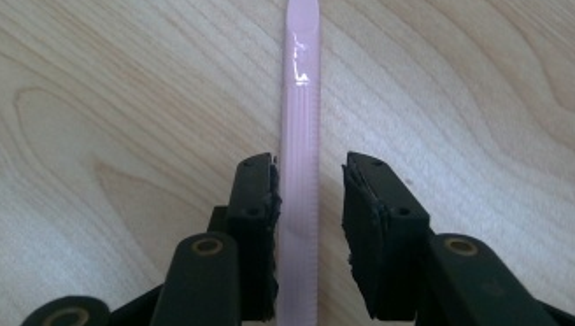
Ranking pixel x=123, y=325 and pixel x=295, y=298 by depth, the farther comes out as pixel x=295, y=298.
In this image, the depth of pixel x=48, y=153 is roughly 5.3 inches.
From the lens, pixel x=263, y=233 is about 2.9 inches away.
Measured from the camera, pixel x=565, y=191 is 5.0 inches away.
